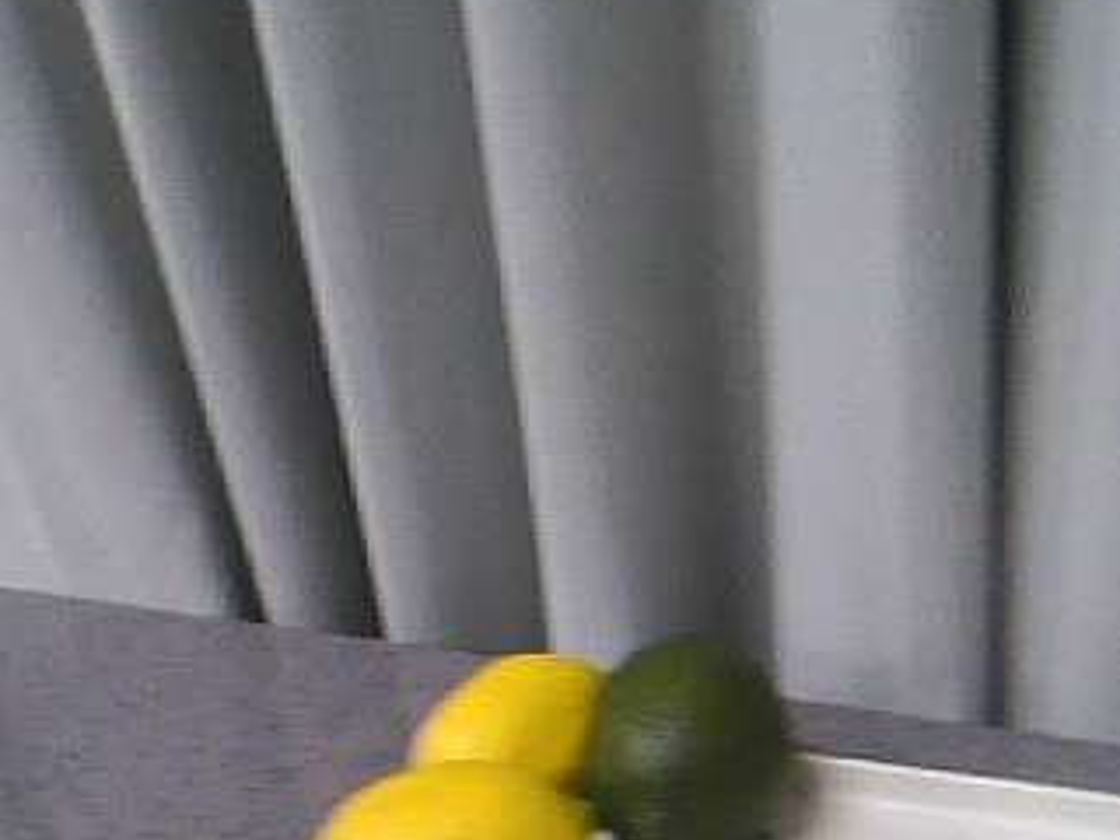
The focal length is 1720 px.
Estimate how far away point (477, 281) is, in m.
0.661
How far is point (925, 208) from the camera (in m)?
0.523
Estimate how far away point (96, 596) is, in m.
0.818
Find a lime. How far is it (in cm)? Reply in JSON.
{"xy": [691, 764], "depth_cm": 51.9}
